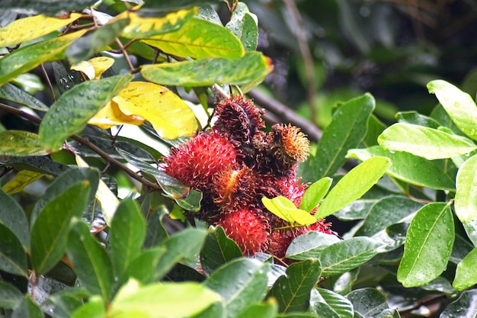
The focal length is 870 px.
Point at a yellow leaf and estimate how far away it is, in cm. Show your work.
Pixel: (158, 109)
Edge pixels: (122, 90), (196, 129)
Size in the image = √((196 - 122)² + (129 - 90)²) = 84 px
True size ≈ 6.5 cm
Depth = focal length · true size / size in the image = 870 · 6.5 / 84 = 67.3 cm
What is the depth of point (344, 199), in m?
0.66
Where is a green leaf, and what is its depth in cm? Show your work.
Pixel: (209, 72)
Edge pixels: (142, 75), (270, 67)
Size in the image = √((270 - 142)² + (75 - 67)²) = 128 px
True size ≈ 8.4 cm
Depth = focal length · true size / size in the image = 870 · 8.4 / 128 = 57.1 cm
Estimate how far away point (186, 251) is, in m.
0.50
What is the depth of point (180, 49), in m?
0.64
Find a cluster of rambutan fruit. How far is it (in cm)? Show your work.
Pixel: (244, 175)
Edge pixels: (215, 109), (283, 255)
Size in the image = √((283 - 215)² + (255 - 109)²) = 161 px
True size ≈ 12.8 cm
Depth = focal length · true size / size in the image = 870 · 12.8 / 161 = 69.2 cm
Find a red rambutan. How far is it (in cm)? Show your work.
Pixel: (246, 229)
Edge pixels: (223, 213), (267, 245)
Size in the image = √((267 - 223)² + (245 - 213)²) = 54 px
True size ≈ 4.1 cm
Depth = focal length · true size / size in the image = 870 · 4.1 / 54 = 66.1 cm
